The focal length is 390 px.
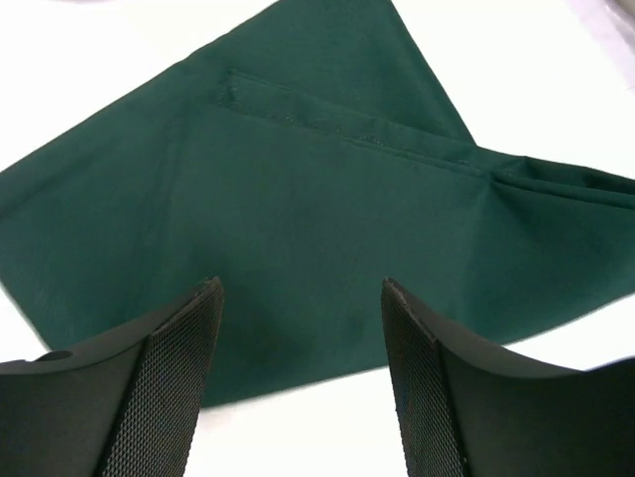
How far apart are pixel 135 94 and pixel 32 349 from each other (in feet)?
0.673

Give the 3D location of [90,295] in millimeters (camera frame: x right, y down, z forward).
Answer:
(-168, 42, 285)

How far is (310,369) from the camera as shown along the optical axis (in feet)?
1.009

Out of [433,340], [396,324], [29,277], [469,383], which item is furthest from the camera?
[29,277]

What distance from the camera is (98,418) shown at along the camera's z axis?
0.217 ft

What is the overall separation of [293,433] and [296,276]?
0.127 metres

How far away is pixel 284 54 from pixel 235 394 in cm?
26.2

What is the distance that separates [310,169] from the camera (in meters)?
0.299

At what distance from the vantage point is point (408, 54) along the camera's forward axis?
12.08 inches

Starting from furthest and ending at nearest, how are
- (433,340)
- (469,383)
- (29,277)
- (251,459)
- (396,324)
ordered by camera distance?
(251,459) → (29,277) → (396,324) → (433,340) → (469,383)

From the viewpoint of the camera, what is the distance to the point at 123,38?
0.944 ft

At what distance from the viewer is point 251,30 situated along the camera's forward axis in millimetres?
292

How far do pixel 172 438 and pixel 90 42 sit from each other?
0.299 m

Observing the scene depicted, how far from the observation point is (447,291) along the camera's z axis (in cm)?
31.6

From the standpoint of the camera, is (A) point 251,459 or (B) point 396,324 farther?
(A) point 251,459

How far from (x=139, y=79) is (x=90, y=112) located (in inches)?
1.71

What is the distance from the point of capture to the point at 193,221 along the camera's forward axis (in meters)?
0.291

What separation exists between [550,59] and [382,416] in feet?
1.065

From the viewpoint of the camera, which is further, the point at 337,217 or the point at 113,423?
the point at 337,217

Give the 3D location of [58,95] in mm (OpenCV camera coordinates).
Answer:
(-190, -105, 285)

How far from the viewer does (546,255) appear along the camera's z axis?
323mm

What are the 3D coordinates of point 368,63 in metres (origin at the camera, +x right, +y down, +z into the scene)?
(0.039, -0.135, 0.301)
